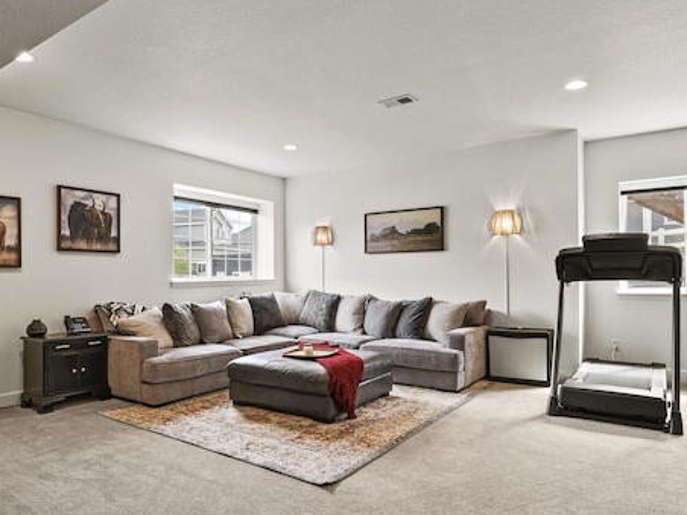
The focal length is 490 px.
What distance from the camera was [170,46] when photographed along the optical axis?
3.23 m

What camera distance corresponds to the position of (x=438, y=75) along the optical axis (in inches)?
154

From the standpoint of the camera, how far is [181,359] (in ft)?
14.3

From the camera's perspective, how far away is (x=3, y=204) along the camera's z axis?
4.19m

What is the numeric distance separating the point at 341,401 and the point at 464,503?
4.77 feet

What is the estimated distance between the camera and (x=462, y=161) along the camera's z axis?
6202mm

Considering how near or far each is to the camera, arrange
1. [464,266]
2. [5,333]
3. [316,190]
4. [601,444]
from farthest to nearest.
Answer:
[316,190] → [464,266] → [5,333] → [601,444]

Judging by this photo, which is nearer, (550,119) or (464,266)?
(550,119)

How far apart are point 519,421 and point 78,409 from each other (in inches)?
147

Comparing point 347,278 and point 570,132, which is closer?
point 570,132

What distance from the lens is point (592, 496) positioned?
2600 millimetres

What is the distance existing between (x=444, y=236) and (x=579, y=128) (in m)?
1.86

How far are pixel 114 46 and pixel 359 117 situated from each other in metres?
2.35

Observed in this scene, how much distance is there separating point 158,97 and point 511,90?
117 inches

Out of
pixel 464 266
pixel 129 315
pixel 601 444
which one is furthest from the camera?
pixel 464 266

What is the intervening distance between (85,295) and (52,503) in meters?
2.83

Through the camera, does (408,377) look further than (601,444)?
Yes

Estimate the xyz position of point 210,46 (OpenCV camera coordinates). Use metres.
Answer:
(-0.89, -1.39, 3.27)

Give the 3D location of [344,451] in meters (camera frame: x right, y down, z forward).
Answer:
(0.00, 1.27, 3.13)

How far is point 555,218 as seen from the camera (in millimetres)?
5616

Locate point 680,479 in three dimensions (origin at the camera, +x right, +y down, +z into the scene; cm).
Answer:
(190, 127, 284)

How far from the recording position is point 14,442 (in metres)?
3.23

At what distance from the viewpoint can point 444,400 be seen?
179 inches
